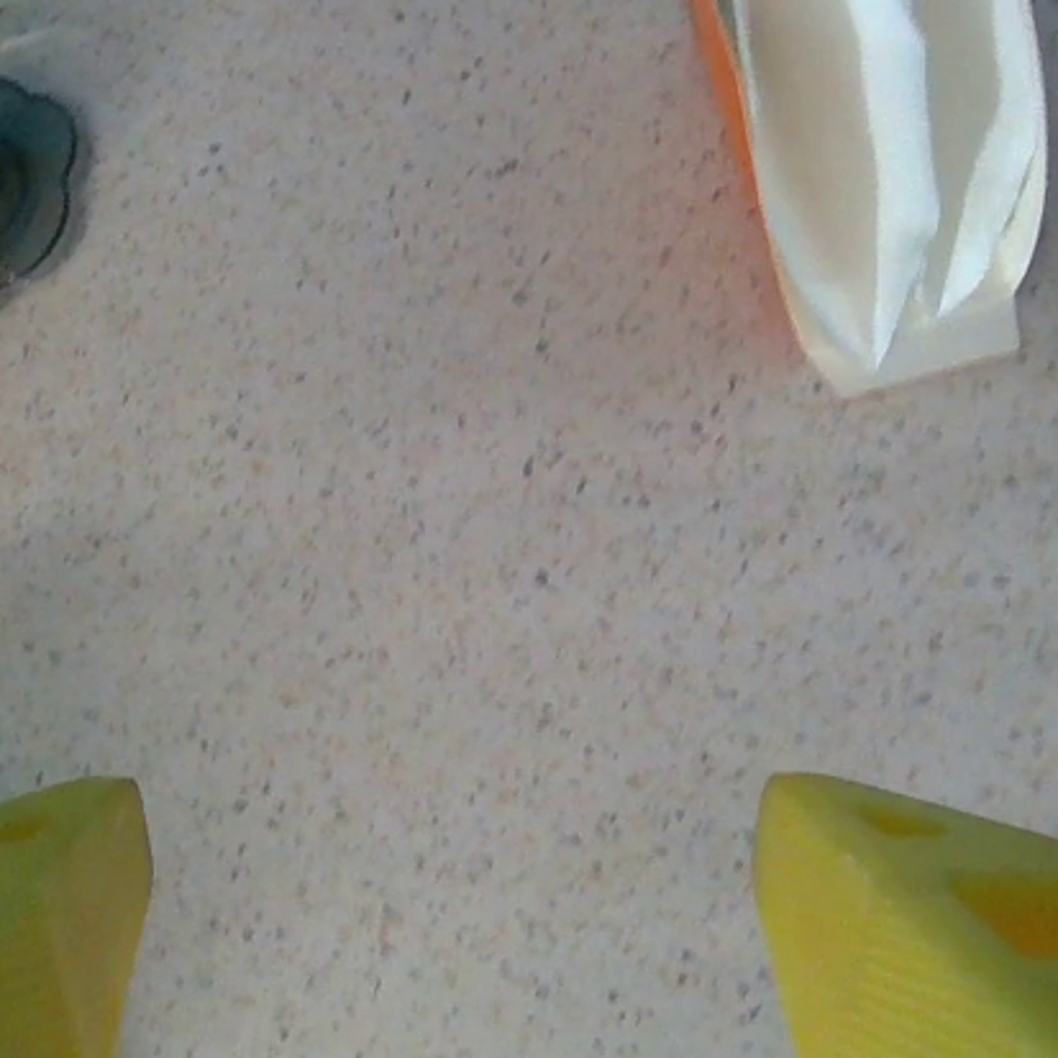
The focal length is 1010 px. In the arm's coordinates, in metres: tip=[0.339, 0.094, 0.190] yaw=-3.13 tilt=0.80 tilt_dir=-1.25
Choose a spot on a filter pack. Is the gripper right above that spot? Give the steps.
Filter pack: at (879, 83)
Spot straight below the gripper: (657, 778)
Offset right in the image ≈ 0.064 m
Offset up in the image ≈ 0.135 m
Image right, in the arm's axes = (cos(yaw), sin(yaw)) = (cos(-3.13), sin(-3.13)) = (-1.000, -0.012)
Image up, in the arm's axes = (-sin(yaw), cos(yaw)) = (0.012, -1.000)
Move = offset right × image right + offset up × image up = 0.064 × (-1.000, -0.012) + 0.135 × (0.012, -1.000) = (-0.062, -0.136) m
Target = tip + move = (0.339, 0.094) + (-0.062, -0.136) = (0.277, -0.042) m
Length of the move = √((-0.062)² + (-0.136)²) = 0.149 m
Lined up (within 0.02 m)? 0.149 ≥ 0.02, so no
